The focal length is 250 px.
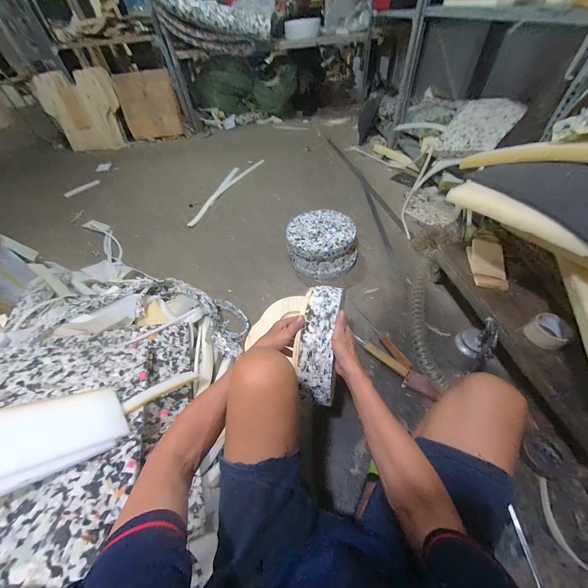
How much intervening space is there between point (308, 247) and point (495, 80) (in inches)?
66.45

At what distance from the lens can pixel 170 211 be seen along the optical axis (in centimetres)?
162.7

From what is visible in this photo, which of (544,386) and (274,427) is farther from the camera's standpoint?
(544,386)

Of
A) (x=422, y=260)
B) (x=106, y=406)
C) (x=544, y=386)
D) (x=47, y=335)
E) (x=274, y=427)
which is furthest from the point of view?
(x=422, y=260)

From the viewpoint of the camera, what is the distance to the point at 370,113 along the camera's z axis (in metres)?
2.115

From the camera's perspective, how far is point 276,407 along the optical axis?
34.2 centimetres

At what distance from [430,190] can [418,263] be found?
65.8 cm

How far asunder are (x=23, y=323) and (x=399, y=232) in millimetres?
1655

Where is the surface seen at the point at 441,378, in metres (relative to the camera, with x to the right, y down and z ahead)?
(0.460, 0.263, 0.769)

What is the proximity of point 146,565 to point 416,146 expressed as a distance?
2.335 metres

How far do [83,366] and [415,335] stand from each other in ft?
3.368

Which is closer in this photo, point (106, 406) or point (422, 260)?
point (106, 406)

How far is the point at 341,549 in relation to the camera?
32.1 cm

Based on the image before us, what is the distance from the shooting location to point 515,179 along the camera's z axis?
76.4 cm

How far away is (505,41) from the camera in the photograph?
1435 millimetres

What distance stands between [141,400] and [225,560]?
0.406 m

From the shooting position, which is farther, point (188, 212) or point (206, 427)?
point (188, 212)

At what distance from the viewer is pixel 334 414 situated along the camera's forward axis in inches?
29.53

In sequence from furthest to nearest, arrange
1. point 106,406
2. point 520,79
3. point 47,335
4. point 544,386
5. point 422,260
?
point 520,79, point 422,260, point 47,335, point 544,386, point 106,406

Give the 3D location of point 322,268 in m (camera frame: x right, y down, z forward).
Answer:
(0.130, -0.116, 1.130)

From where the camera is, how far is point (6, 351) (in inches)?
29.84

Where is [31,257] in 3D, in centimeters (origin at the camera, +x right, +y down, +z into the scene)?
(-120.2, -16.7, 112.8)

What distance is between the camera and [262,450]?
33.7cm
